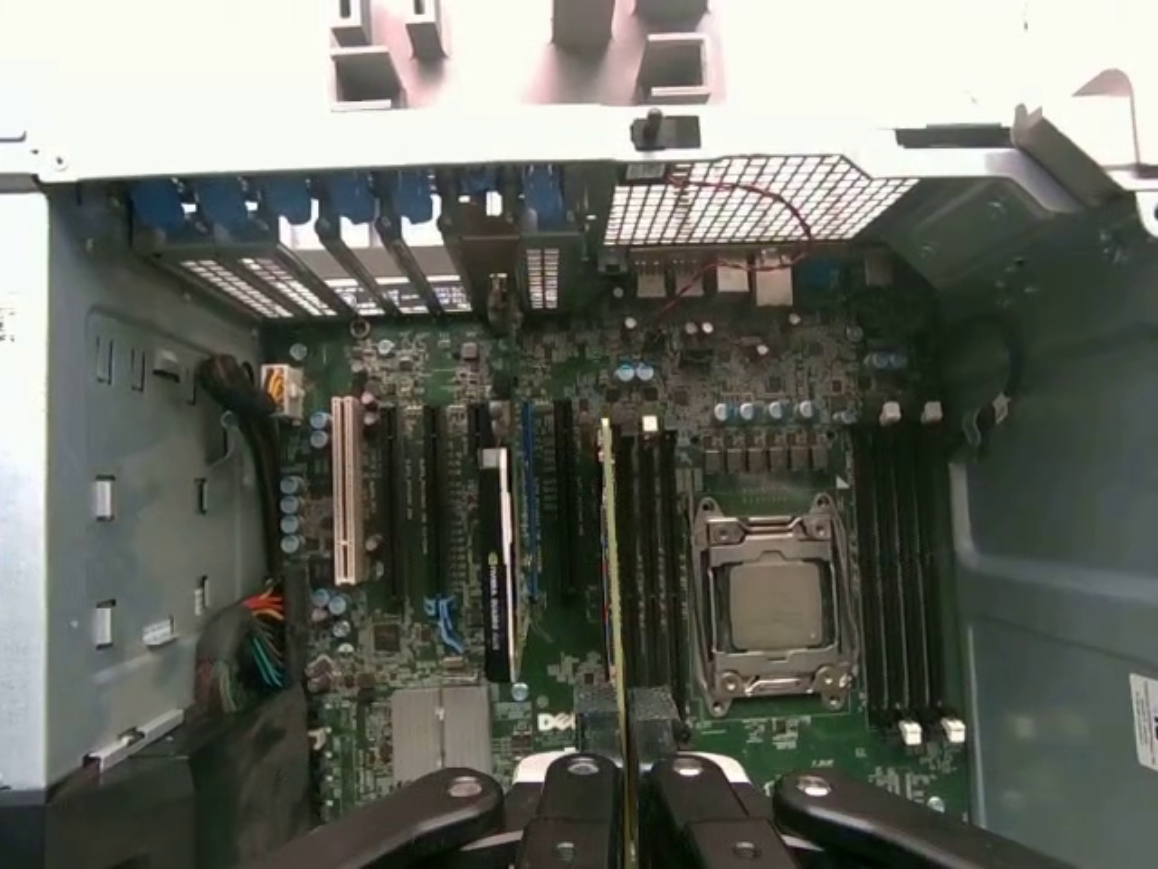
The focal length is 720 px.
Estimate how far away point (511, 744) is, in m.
0.334
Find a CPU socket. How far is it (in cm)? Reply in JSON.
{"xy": [773, 596], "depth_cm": 33.5}
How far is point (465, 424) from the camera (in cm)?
34.3
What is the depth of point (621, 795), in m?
0.111
